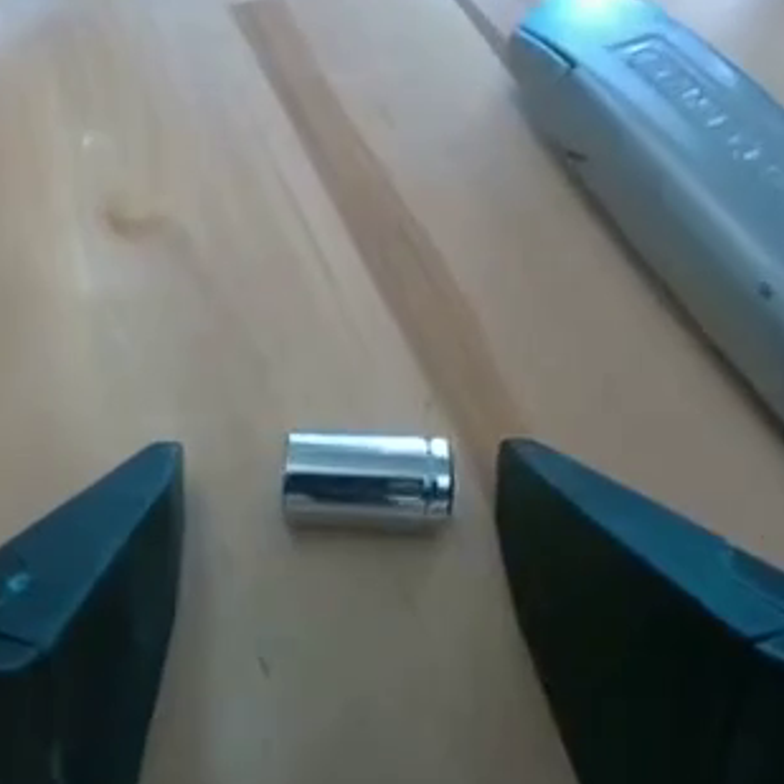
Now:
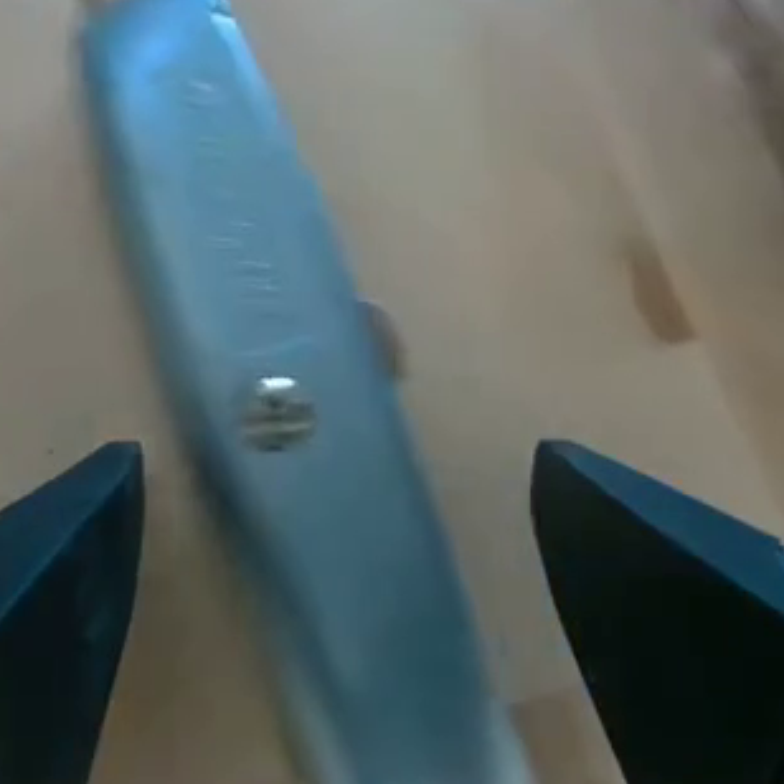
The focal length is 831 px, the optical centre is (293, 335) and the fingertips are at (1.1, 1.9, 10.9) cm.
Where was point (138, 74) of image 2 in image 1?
[591, 47]
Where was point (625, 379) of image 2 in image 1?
out of view
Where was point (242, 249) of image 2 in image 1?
[755, 160]
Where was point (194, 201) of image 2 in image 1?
[690, 130]
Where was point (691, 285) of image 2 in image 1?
out of view
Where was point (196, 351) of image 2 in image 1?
[749, 246]
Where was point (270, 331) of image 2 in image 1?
out of view
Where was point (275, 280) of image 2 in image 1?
out of view
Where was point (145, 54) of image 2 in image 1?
[586, 31]
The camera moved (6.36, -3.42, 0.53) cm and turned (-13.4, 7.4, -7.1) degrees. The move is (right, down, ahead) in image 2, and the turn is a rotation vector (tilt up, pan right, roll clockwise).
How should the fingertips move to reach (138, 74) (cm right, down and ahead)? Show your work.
Match in image 1: (591, 47)
Lens distortion: small
With the camera's turn undone = (591, 47) rotated by (13.4, -7.4, 7.1) degrees = (548, -138)
Shift in x = 548 - 138 = 410 px
Pixels from centre = 548 - 293 = 255 px
Depth = (focal length · move right - pixels from centre · move ahead) / shift = (831 · 6.36 - 255 · 0.53) / 410 = (5285.16 - 135.15) / 410 = 5150.01 / 410 = 12.6 cm
Right of the camera = (x - centre x) · depth / focal length = (138 - 293) · 12.6 / 831 = -2.4 cm
Down from the camera = (y - centre y) · depth / focal length = (74 - 335) · 12.6 / 831 = -4.0 cm
From the fingertips = (right, down, depth) - fingertips = (-2.4, -4.0, 12.6) - (1.1, 1.9, 10.9) = (-3.5, -5.9, 1.7) cm
Between the fingers? no
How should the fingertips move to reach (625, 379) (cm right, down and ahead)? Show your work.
Match in image 1: out of view, so can't triangulate
Estimated depth ≈ 13.9 cm
Right of the camera = (x - centre x) · depth / focal length = (625 - 293) · 13.9 / 831 = 5.6 cm
Down from the camera = (y - centre y) · depth / focal length = (379 - 335) · 13.9 / 831 = 0.7 cm
From the fingertips = (right, down, depth) - fingertips = (5.6, 0.7, 13.9) - (1.1, 1.9, 10.9) = (4.5, -1.2, 3.0) cm
Between the fingers? no
